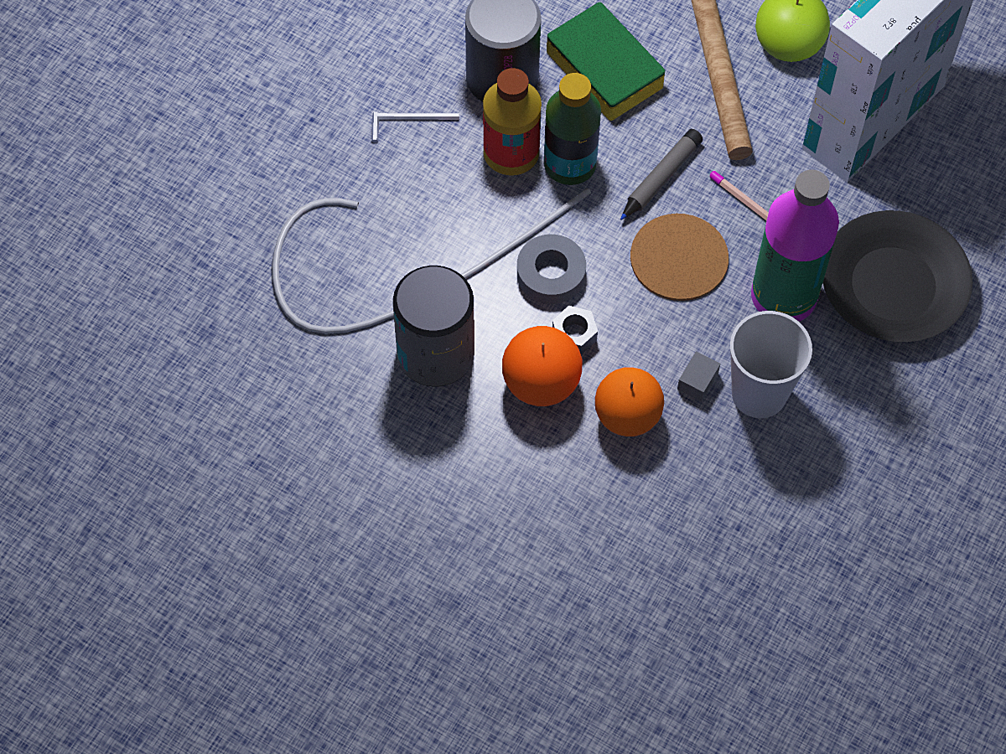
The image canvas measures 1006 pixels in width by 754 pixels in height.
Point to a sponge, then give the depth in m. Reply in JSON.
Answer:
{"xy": [606, 59], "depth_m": 2.173}

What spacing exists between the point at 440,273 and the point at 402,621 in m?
0.317

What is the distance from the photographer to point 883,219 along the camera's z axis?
82.94 inches

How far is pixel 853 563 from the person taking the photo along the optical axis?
6.445 feet

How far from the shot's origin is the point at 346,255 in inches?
82.88

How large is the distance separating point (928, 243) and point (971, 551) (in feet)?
1.046

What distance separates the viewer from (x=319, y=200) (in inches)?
83.66

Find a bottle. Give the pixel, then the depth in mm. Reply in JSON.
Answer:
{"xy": [572, 131], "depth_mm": 2058}

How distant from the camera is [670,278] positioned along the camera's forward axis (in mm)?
2091

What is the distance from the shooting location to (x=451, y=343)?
6.453 feet

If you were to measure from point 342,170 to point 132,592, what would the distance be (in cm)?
48.1

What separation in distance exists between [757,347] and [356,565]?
424 millimetres

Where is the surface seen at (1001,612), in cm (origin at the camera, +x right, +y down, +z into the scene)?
(44.9, 21.3, 194.4)

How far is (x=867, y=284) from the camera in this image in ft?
6.857

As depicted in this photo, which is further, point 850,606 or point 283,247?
point 283,247

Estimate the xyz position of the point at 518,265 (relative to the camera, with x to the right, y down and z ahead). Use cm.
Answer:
(1.5, -10.8, 208.0)

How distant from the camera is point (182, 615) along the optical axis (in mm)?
1937

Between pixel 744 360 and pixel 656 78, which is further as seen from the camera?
pixel 656 78
